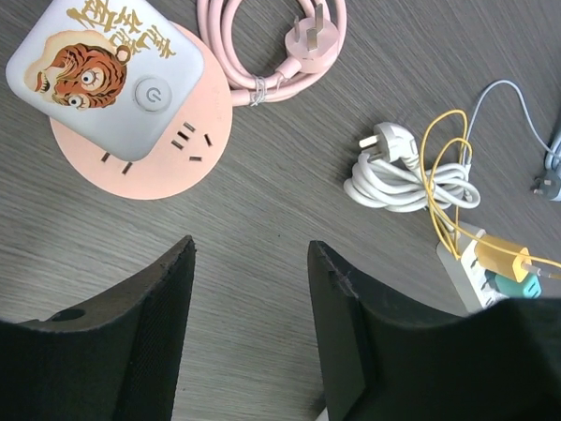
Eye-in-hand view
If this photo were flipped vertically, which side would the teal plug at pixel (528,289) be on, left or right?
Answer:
Right
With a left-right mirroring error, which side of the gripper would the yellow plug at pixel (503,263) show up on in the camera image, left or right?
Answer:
Left
